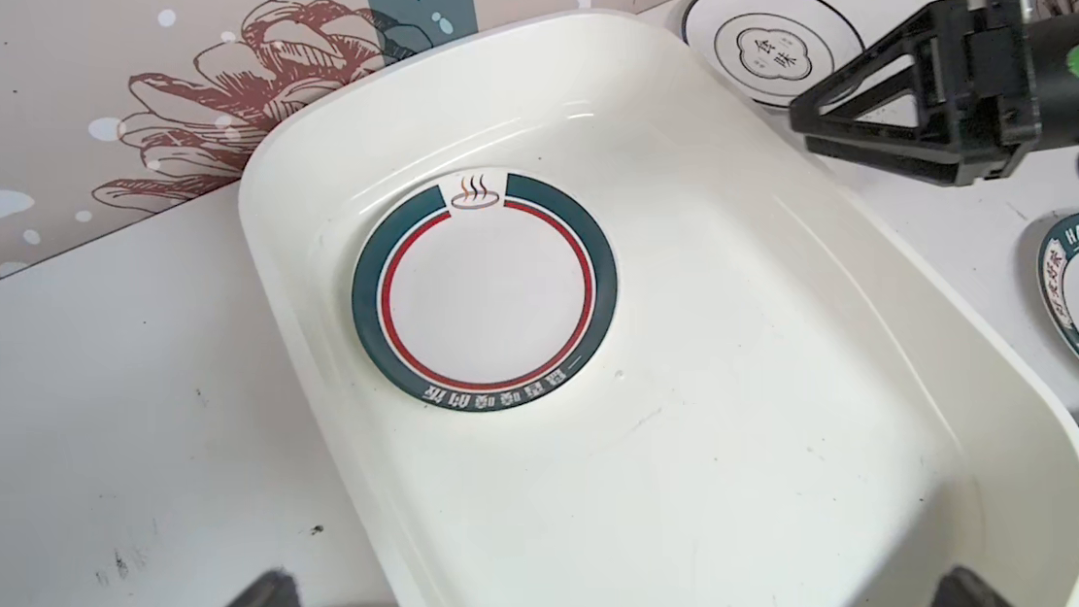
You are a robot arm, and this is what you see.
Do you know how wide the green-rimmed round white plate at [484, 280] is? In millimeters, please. Maybe 178 mm.
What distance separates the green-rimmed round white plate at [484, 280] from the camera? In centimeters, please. The camera is 44.5 cm from the green-rimmed round white plate at [484, 280].
